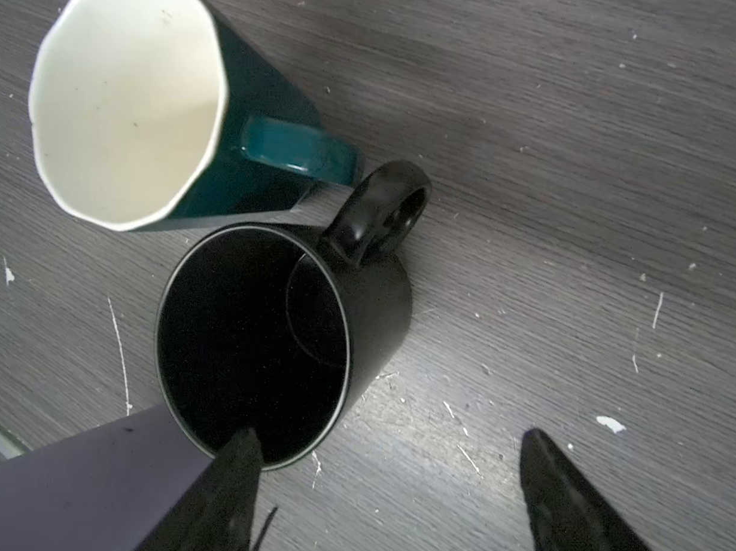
The lateral move that lines the hand up with the green mug near column 132, row 101 is 115mm left.
The end-effector-frame vertical offset from the gripper line to the handle near column 300, row 149 comes out to 46mm up.
Seen from the hand camera, aiming at the green mug near column 132, row 101 calls for a shift up.
Judging by eye, the green mug near column 132, row 101 is 174mm from the camera.
The handle near column 300, row 149 is positioned to the gripper's left.
The approach depth from the fingertips to the handle near column 300, row 149 is about 69mm.
